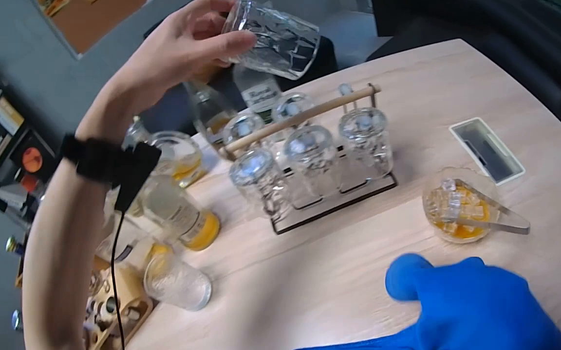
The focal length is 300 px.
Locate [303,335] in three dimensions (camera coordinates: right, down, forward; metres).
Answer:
(0.029, 0.236, 0.398)

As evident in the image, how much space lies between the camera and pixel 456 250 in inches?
14.90

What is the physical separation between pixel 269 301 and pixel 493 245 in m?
0.365

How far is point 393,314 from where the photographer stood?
366 mm

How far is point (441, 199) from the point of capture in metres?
0.427

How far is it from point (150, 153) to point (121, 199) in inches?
2.10

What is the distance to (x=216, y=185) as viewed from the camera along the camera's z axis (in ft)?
2.234

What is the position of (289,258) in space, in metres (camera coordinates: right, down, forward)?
(0.014, 0.133, 0.470)

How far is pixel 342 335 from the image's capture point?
377mm

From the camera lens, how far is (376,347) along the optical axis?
330 millimetres

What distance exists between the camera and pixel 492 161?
1.506ft

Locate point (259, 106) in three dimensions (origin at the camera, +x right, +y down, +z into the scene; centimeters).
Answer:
(-4.2, -13.5, 58.1)

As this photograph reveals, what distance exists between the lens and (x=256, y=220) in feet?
1.770

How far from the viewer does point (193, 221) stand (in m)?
0.518

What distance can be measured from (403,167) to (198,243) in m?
0.408
